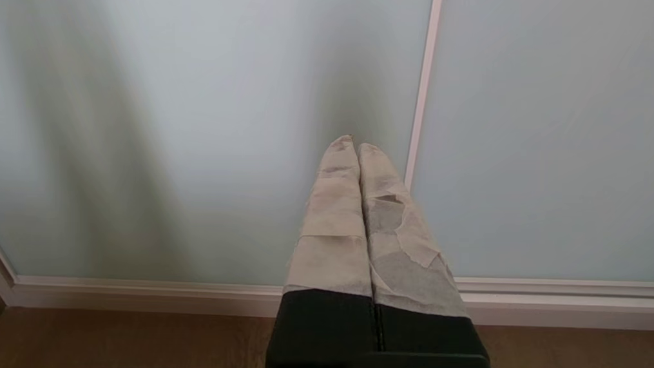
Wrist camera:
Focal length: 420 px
Which one is closer to the lens, the thin upright strip at pixel [427, 73] or the bottom rail at pixel [160, 288], in this image? -> thin upright strip
Which is further off, the spot at [277, 182] or the spot at [228, 285]? -> spot at [228, 285]
Of the two, the spot at [572, 225] and the spot at [111, 299], which one is farther back? -> spot at [111, 299]
What distance is the spot at [618, 269] from the camera at? (Unit: centimeters) Digits only. -> 85.9
what is distance of the spot at [250, 284] to the camera
(Unit: centimeters) Digits only. -> 91.3
camera to the spot at [74, 213] distance pls
(Unit: centimeters) Digits only. -> 78.8
how far apart the bottom rail at pixel [160, 288] and the thin upright strip at pixel [427, 73]
(Unit: centimeters) Digits only. -> 71.7
